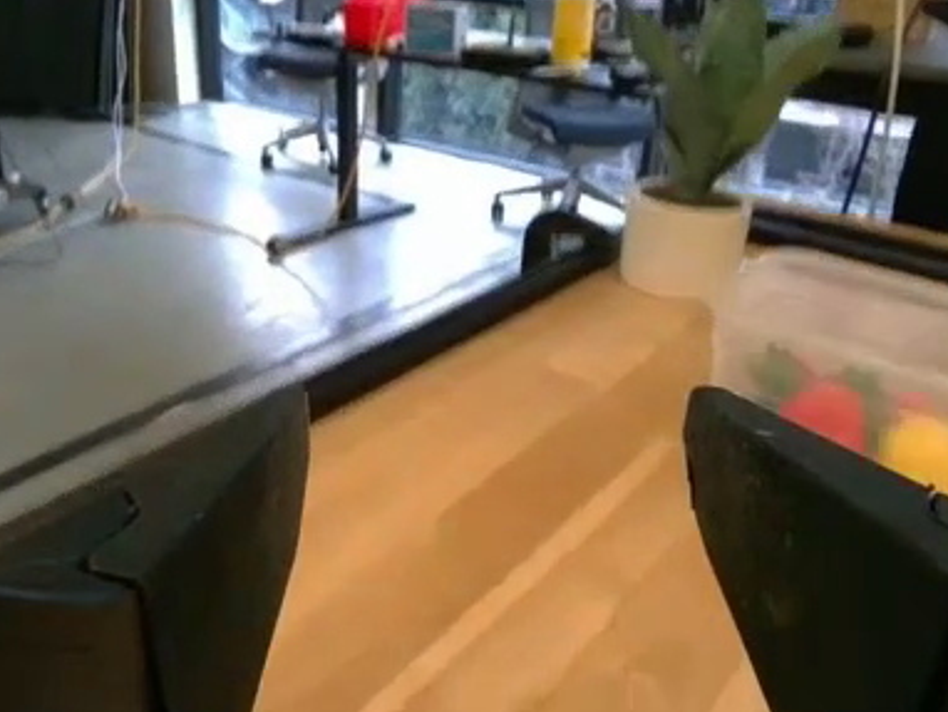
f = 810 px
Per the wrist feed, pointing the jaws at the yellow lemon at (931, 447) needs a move down.
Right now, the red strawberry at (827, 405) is 338mm from the gripper tips.
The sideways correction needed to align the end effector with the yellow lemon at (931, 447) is 218mm right.
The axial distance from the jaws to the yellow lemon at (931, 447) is 221mm.
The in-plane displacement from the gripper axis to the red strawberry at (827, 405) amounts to 183mm right and 131mm down.
